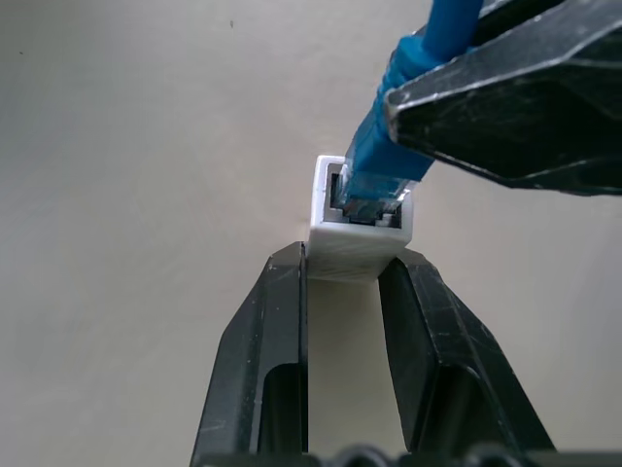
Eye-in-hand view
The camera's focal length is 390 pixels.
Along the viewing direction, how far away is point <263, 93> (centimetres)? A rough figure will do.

approx. 12 centimetres

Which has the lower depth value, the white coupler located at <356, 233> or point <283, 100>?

the white coupler located at <356, 233>

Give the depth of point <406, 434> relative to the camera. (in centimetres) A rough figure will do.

approx. 7 centimetres

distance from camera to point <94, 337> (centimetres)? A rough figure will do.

approx. 9 centimetres

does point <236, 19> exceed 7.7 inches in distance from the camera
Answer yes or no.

no

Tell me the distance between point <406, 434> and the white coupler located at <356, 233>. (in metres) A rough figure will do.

approx. 0.04 metres

